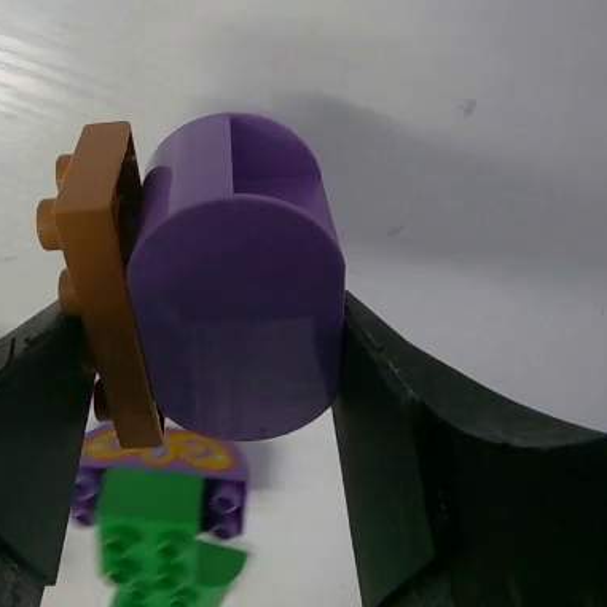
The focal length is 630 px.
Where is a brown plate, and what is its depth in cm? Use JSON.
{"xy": [107, 282], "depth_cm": 10.9}
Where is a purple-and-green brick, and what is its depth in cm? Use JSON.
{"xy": [166, 513], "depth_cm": 19.2}
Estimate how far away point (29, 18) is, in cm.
15.6
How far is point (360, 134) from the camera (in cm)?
16.6
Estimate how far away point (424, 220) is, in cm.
17.7
